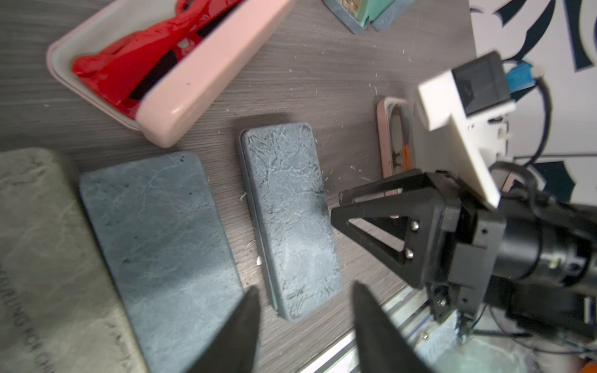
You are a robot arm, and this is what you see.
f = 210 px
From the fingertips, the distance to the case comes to 8.8 cm.
